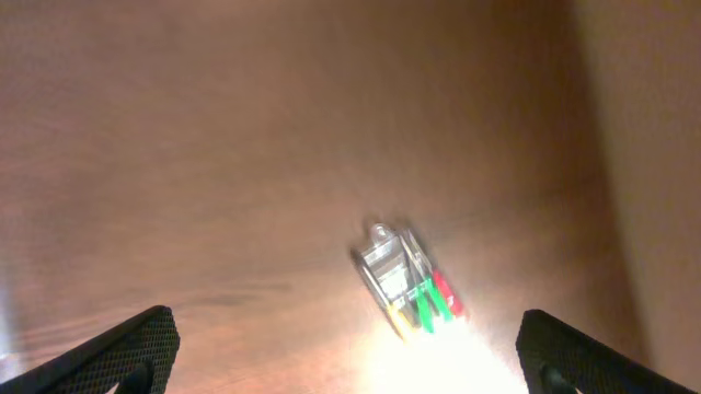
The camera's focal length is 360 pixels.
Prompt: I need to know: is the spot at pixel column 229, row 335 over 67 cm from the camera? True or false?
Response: false

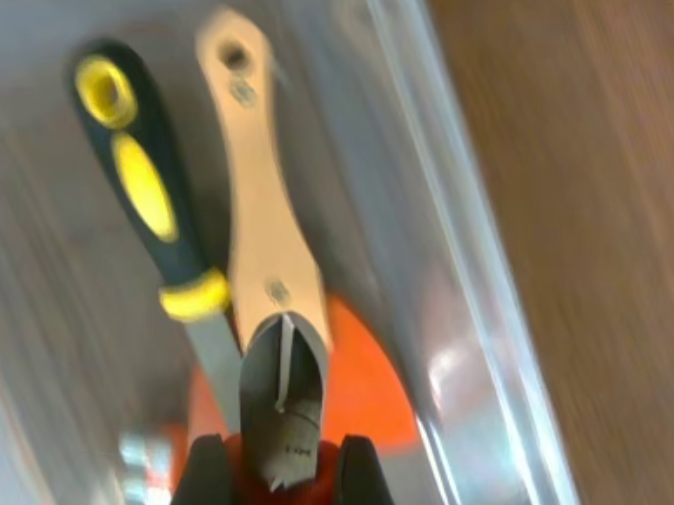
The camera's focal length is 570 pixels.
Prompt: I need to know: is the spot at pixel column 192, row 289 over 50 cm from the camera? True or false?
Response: false

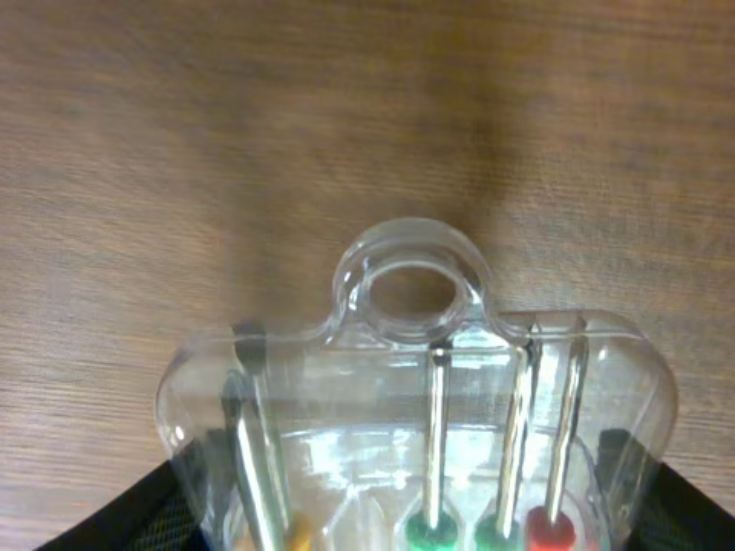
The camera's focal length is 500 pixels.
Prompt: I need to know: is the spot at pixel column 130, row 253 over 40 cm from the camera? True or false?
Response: false

